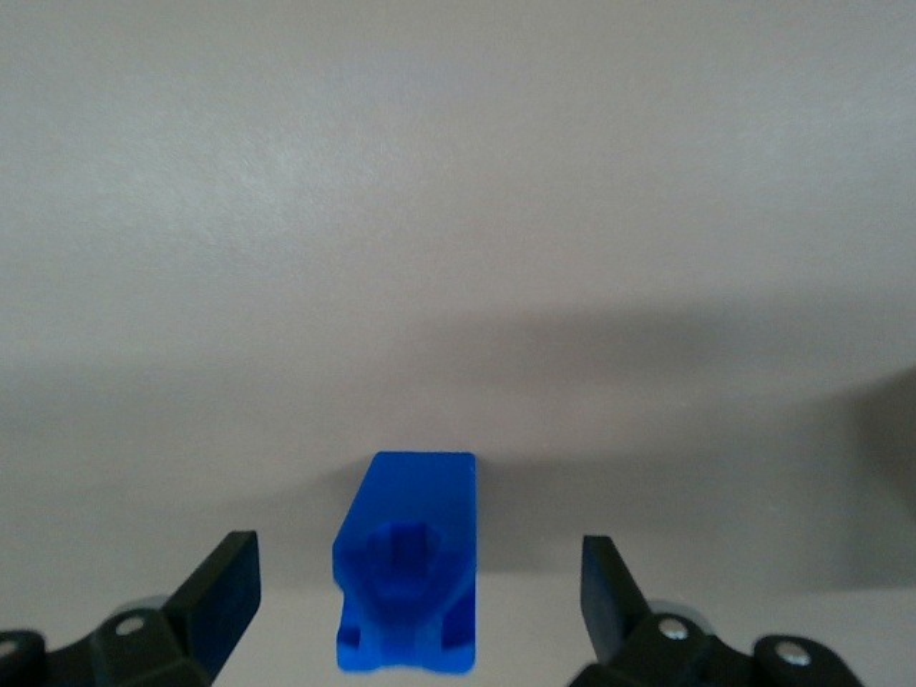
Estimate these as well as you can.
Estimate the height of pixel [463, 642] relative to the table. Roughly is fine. approximately 9 centimetres
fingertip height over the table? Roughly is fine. approximately 9 centimetres
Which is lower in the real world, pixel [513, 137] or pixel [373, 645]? pixel [513, 137]
